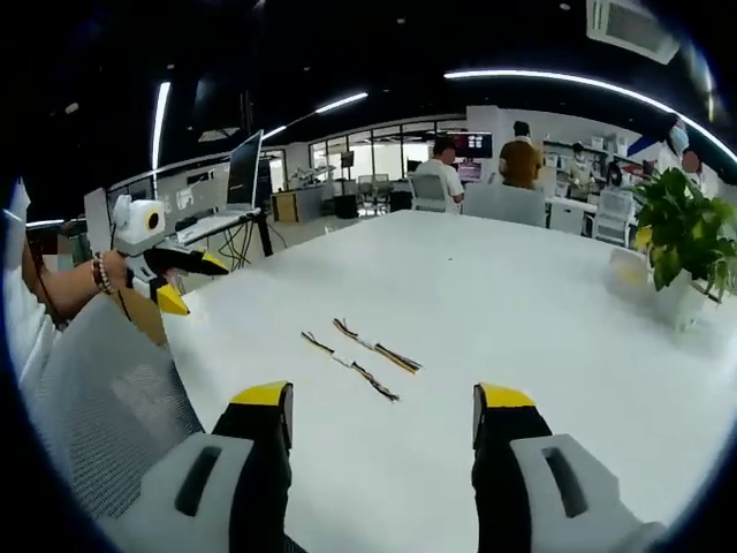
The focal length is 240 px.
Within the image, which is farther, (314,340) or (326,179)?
(326,179)

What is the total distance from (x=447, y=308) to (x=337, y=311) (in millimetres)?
184

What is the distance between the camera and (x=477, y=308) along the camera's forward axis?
384mm

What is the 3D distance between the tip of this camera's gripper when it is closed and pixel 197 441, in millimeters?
105

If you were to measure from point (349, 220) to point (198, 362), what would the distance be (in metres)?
4.723

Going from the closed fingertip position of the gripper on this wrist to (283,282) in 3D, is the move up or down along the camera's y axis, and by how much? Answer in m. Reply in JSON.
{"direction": "up", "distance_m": 0.051}

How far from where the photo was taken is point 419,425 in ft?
0.676

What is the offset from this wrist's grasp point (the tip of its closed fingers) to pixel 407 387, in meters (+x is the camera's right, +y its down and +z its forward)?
(0.022, 0.064, 0.126)

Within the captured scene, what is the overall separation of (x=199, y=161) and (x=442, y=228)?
663.9cm

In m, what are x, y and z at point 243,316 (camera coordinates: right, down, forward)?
(-0.251, 0.066, 0.405)

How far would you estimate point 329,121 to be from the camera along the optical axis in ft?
17.118

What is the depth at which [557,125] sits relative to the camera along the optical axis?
3.278 metres

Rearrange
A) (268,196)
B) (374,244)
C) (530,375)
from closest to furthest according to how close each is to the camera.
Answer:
(530,375) < (374,244) < (268,196)

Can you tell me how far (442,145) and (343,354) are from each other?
2.433 meters

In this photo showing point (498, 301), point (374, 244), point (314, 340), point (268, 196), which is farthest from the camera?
point (268, 196)

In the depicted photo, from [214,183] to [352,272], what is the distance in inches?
249.06

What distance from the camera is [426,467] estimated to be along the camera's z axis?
0.536 feet

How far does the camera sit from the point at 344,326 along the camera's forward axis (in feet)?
1.209

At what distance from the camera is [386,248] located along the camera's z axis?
69.6 cm

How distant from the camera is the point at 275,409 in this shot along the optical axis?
8.0cm

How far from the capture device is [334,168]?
519.0 centimetres

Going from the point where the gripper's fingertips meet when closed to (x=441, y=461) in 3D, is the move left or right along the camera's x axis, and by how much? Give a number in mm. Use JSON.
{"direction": "right", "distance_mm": 45}

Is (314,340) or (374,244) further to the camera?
(374,244)

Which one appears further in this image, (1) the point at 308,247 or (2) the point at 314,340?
(1) the point at 308,247

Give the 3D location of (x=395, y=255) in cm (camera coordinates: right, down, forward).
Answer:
(4.8, -6.8, 63.7)

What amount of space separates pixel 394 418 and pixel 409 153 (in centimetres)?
627.7

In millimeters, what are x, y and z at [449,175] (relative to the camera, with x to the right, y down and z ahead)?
(680, -991, 2074)
